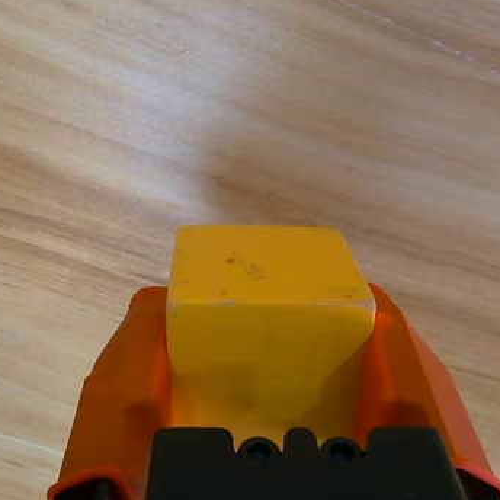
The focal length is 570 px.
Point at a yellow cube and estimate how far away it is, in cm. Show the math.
Pixel: (269, 303)
Edge pixels: (167, 335), (368, 335)
Size in pixels = 368 - 167 = 201 px
Actual size ~ 4.2 cm
Depth = focal length * actual size / size in pixels = 570 * 4.2 / 201 = 11.9 cm
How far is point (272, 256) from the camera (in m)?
0.130
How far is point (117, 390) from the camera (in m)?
0.105
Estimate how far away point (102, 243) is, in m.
0.195
